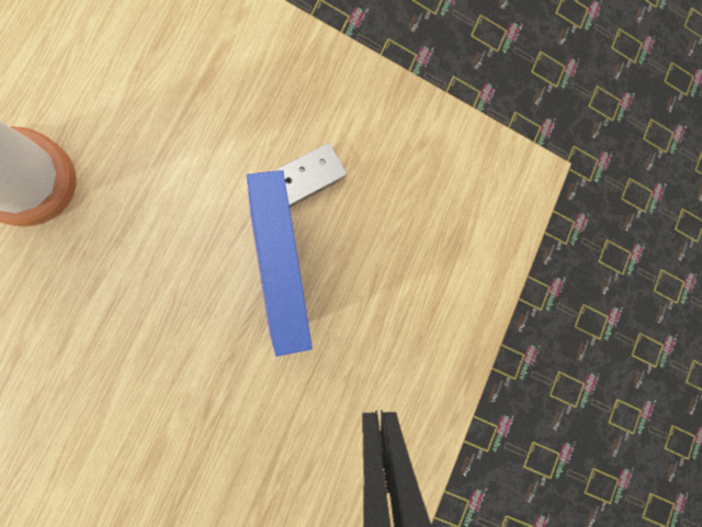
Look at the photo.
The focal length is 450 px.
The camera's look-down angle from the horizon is 78°.
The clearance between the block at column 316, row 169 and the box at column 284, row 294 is 0.009 m.
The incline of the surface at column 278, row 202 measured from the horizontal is 0°.
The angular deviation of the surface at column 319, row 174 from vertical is 90°.
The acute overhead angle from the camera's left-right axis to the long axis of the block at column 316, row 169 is 30°.
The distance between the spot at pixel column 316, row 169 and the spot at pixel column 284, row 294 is 0.193 m.
